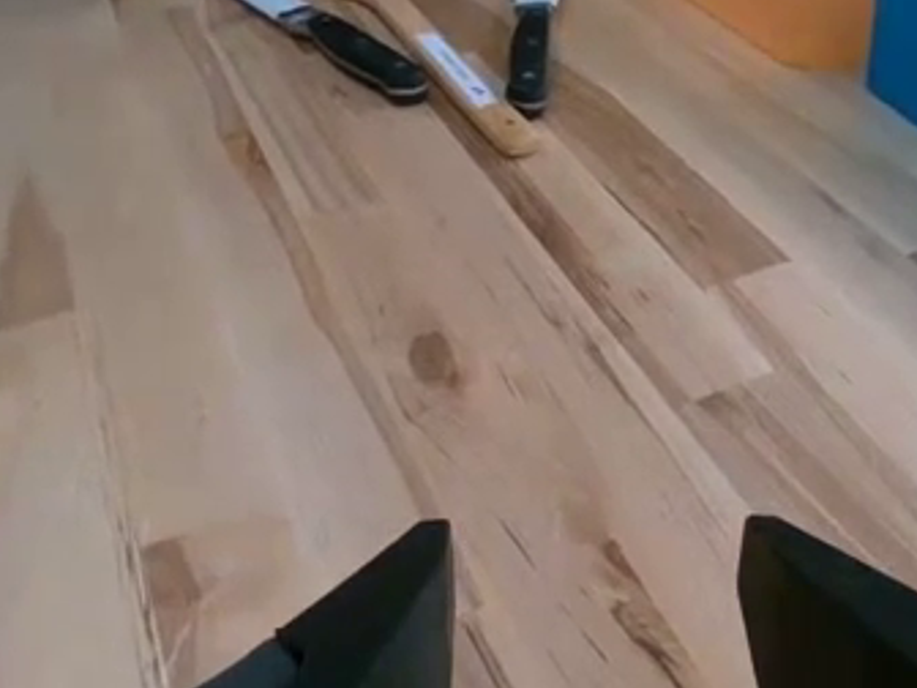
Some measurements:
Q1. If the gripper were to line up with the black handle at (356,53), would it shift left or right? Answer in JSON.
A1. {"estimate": "left"}

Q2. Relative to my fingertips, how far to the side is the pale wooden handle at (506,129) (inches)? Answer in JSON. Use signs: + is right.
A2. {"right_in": -0.9}

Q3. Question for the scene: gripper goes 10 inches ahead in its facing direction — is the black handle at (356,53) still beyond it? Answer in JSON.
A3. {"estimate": true}

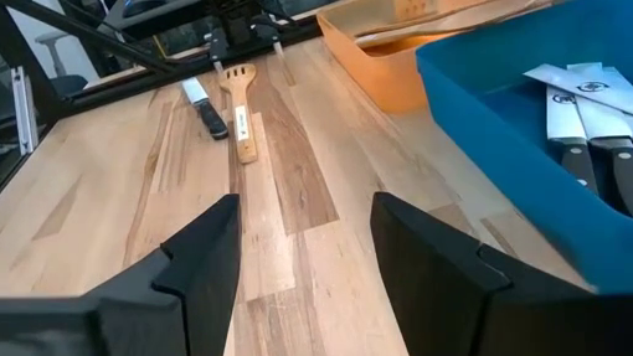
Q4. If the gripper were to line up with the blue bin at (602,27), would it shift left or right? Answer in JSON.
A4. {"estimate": "right"}

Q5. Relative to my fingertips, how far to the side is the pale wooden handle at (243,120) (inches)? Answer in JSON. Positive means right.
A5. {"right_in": -2.0}

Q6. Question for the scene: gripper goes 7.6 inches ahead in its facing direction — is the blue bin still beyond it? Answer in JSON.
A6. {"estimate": true}

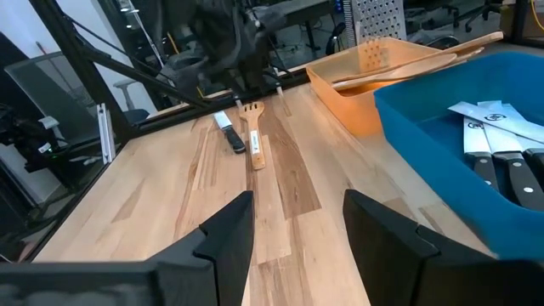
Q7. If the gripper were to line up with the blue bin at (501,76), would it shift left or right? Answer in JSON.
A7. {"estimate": "right"}

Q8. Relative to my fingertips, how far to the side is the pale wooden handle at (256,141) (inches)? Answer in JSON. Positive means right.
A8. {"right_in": -2.0}

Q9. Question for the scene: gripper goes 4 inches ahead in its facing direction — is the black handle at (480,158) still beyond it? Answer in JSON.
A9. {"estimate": true}

